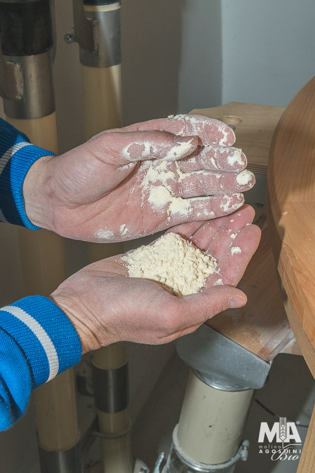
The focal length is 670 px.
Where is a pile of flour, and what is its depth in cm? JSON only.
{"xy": [172, 263], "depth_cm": 61.7}
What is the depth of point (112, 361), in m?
0.879
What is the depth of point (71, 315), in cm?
57.3
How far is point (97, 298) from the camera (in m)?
0.577
